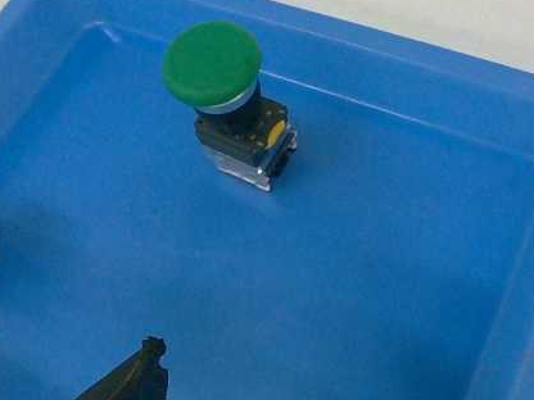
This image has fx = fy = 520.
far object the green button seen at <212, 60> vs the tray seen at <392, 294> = the tray
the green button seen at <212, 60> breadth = 4 cm
